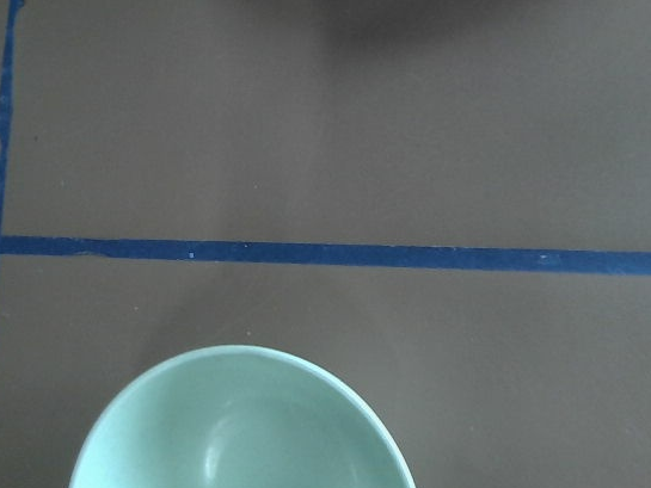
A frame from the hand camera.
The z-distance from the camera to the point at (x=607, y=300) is 23.8cm.
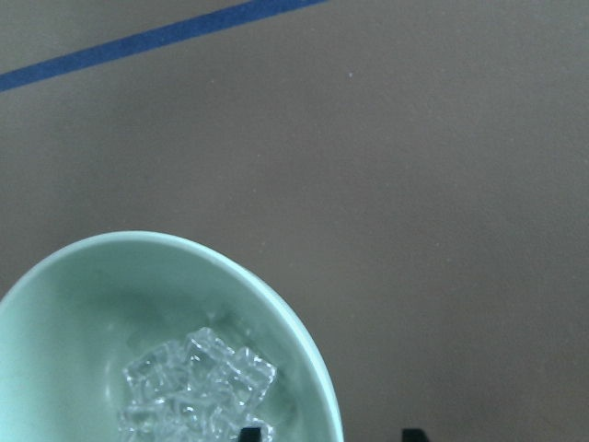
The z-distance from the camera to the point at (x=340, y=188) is 18.1cm.
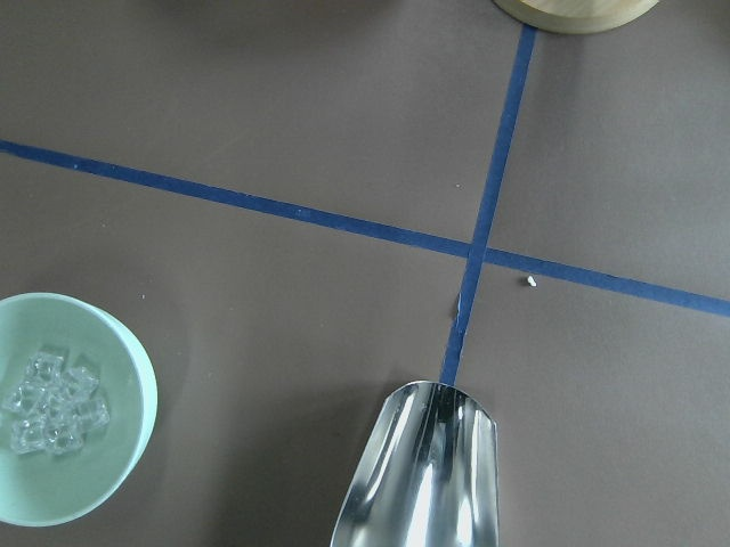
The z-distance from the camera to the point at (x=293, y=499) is 35.1cm.
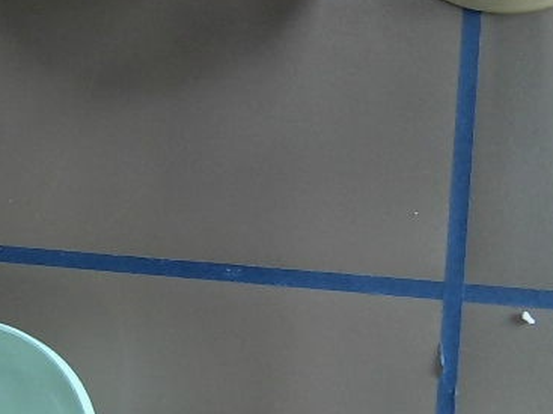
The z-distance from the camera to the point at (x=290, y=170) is 40.1cm.
